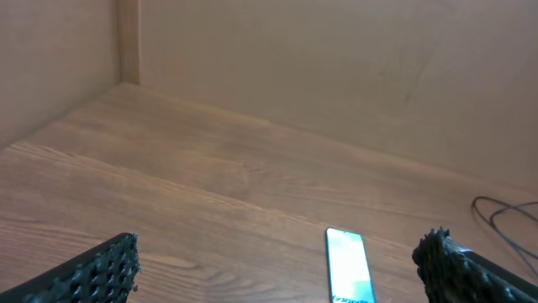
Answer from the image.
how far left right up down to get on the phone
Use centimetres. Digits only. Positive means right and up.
+13.9, -33.4
